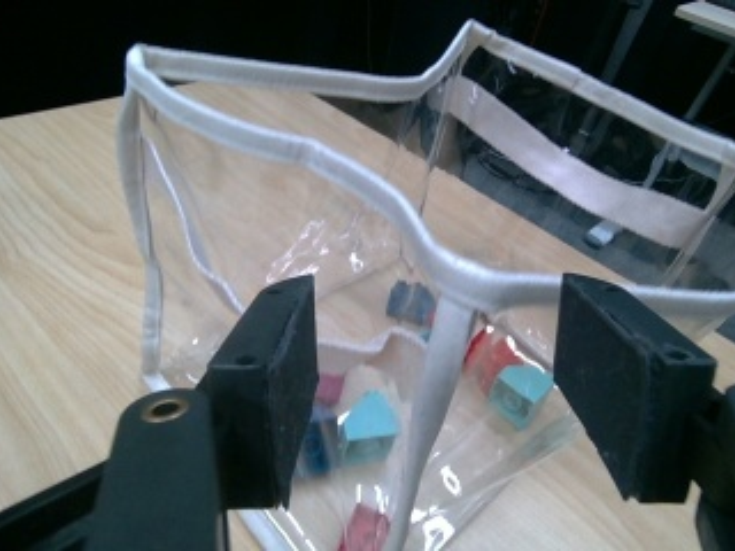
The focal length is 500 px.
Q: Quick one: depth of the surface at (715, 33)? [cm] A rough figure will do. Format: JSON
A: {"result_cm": 119}
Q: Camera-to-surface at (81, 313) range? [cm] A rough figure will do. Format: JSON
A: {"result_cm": 36}
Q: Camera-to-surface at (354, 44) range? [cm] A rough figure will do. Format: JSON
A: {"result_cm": 164}
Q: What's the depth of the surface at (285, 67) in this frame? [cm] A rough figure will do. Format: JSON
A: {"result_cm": 22}
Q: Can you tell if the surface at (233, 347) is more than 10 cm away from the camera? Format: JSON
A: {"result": false}
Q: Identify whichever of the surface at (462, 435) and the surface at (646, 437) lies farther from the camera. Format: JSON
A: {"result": "surface at (462, 435)"}
